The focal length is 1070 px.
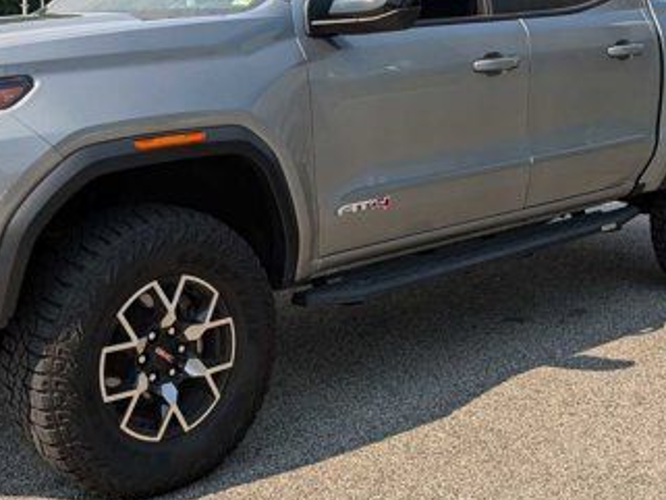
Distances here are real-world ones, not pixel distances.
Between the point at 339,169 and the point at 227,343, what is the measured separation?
734 millimetres

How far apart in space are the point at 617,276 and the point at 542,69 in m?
1.96

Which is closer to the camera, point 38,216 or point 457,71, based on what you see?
point 38,216

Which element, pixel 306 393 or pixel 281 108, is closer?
pixel 281 108

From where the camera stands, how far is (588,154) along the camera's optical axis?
478cm

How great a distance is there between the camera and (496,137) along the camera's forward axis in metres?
4.33

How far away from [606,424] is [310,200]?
4.42 ft

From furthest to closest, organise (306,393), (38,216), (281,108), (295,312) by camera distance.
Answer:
1. (295,312)
2. (306,393)
3. (281,108)
4. (38,216)

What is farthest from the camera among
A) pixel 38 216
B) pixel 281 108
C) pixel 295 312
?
pixel 295 312

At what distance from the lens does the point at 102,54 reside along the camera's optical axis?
10.3 ft

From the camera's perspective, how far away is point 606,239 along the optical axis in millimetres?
7068

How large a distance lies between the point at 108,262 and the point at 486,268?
350 centimetres

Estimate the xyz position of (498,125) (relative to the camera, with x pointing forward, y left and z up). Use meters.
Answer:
(4.33, -0.66, 0.50)

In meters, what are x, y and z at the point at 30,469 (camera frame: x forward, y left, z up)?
(3.56, 1.01, -0.73)

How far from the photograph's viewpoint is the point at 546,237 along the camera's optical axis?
4.75 metres

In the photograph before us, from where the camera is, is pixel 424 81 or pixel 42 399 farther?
pixel 424 81

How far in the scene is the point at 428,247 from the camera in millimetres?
4302

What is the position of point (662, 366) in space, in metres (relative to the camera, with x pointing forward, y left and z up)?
(4.60, -1.35, -0.47)

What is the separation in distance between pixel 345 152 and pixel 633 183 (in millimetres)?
1965

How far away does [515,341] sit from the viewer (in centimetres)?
494

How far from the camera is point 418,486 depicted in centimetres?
348

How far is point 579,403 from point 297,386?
1082mm

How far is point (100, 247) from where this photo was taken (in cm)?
315
